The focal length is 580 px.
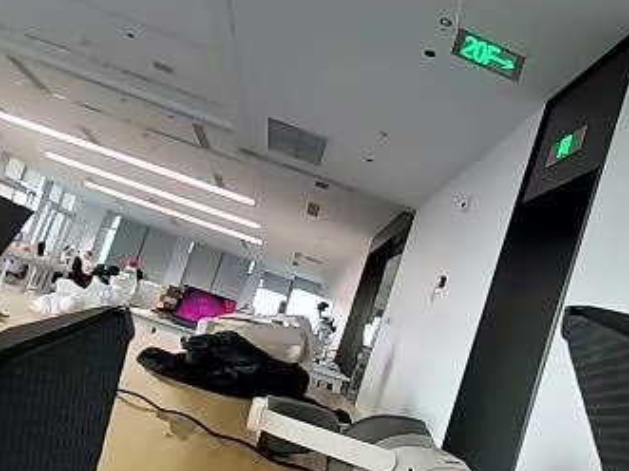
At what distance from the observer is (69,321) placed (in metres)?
0.085

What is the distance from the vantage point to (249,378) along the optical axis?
120.1 cm

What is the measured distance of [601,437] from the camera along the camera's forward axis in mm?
82

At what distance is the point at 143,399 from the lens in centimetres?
82.8
